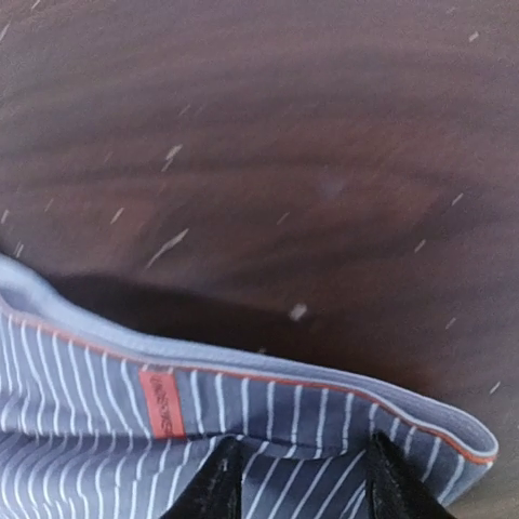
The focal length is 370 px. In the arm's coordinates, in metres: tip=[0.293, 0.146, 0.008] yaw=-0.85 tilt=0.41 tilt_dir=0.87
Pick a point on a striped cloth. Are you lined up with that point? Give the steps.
Striped cloth: at (85, 416)
Going straight down, the gripper lands at: (304, 454)
Gap right in the image ≈ -0.069 m
Gap up in the image ≈ 0.006 m
Image right, in the arm's axes = (cos(yaw), sin(yaw)) = (cos(-0.85), sin(-0.85)) = (0.660, -0.751)
Image up, in the arm's axes = (-sin(yaw), cos(yaw)) = (0.751, 0.660)
Move = gap right × image right + gap up × image up = -0.069 × (0.660, -0.751) + 0.006 × (0.751, 0.660) = (-0.041, 0.056) m
Goal = tip + move = (0.293, 0.146) + (-0.041, 0.056) = (0.252, 0.202) m
Distance to move = √((-0.041)² + 0.056²) = 0.069 m
Lined up (within 0.02 m)? 0.069 ≥ 0.02, so no
